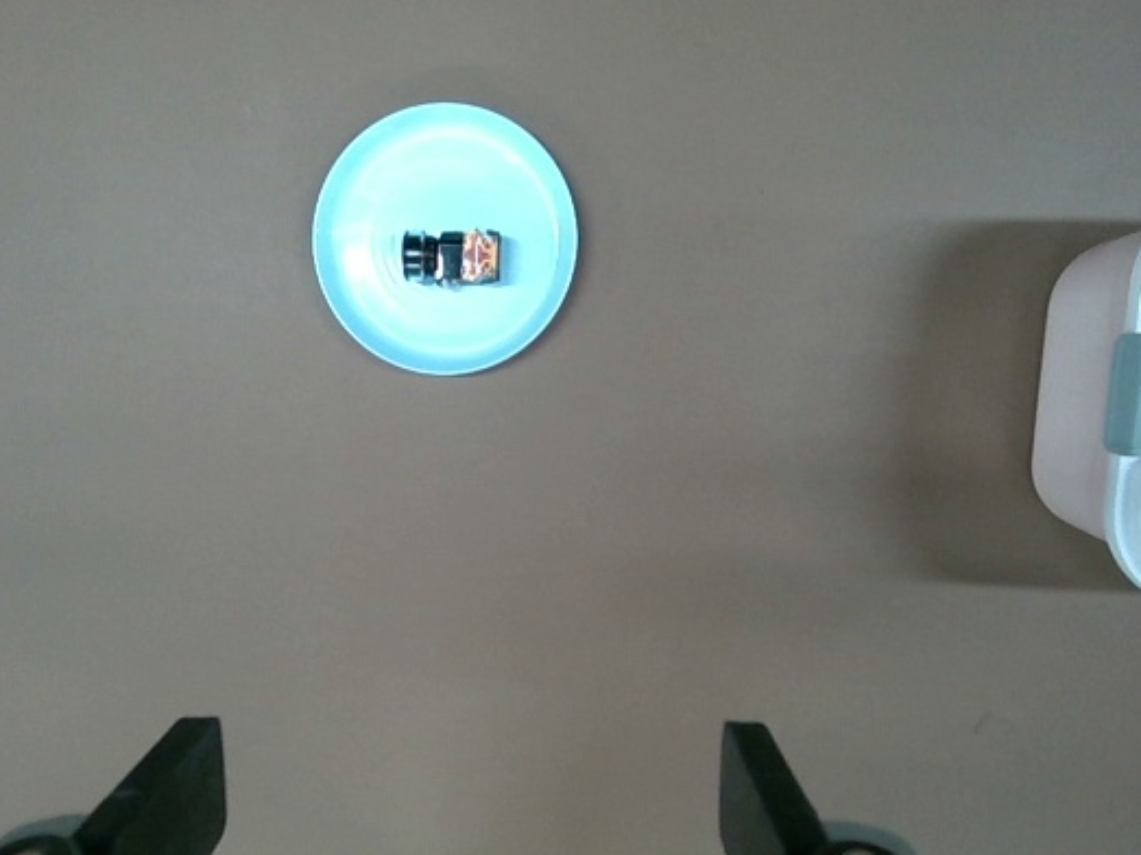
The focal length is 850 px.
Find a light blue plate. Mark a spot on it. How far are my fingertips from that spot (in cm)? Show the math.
Where the fingertips would meet: at (472, 767), depth ≈ 16.4 cm
Light blue plate: at (435, 166), depth ≈ 59.0 cm
Forward = object depth − fingertip depth = 59.0 − 16.4 = 42.6 cm
Right of the fingertips ≈ -5.3 cm
Down from the fingertips ≈ -25.9 cm
Total distance = √(forward² + right² + down²) = √(42.6² + (-5.3)² + (-25.9)²) = 50.1 cm
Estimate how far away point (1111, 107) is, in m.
0.565
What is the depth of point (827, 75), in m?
0.573
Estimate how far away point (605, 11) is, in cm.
57.7
